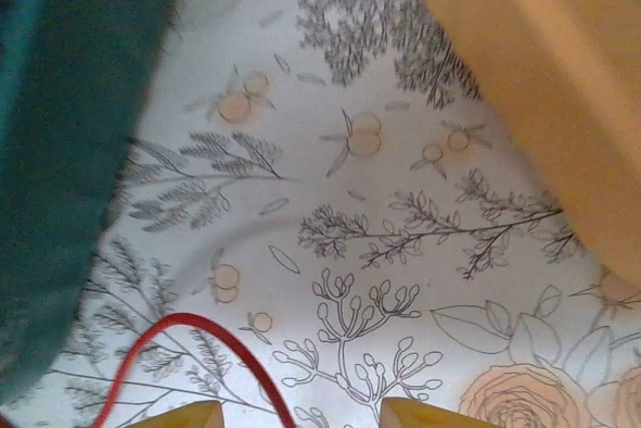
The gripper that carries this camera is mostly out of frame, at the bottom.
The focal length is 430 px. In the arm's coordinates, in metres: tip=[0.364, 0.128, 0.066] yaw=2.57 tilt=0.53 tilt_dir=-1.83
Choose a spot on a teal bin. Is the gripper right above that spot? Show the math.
Teal bin: pixel (49, 75)
Spot straight below the gripper: (327, 373)
Gap right in the image ~ -0.055 m
Gap up in the image ~ 0.079 m
Image right, in the arm's axes = (cos(yaw), sin(yaw)) = (cos(2.57), sin(2.57)) = (-0.841, 0.541)
Image up, in the arm's axes = (-sin(yaw), cos(yaw)) = (-0.541, -0.841)
Move = gap right * image right + gap up * image up = -0.055 * (-0.841, 0.541) + 0.079 * (-0.541, -0.841) = (0.004, -0.096) m
Target = tip + move = (0.364, 0.128) + (0.004, -0.096) = (0.368, 0.032) m
Length of the move = sqrt(0.004**2 + (-0.096)**2) = 0.096 m
Lined up (within 0.02 m)? 0.096 >= 0.02, so no
